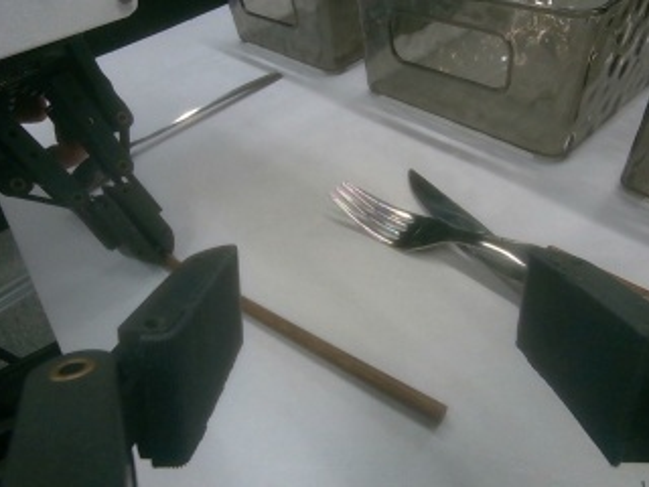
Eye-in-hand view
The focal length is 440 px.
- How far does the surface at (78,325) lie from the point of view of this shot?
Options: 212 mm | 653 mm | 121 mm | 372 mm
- 212 mm
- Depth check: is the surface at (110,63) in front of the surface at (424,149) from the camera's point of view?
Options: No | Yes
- No
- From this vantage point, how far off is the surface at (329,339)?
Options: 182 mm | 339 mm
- 182 mm
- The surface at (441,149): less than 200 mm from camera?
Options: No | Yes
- No
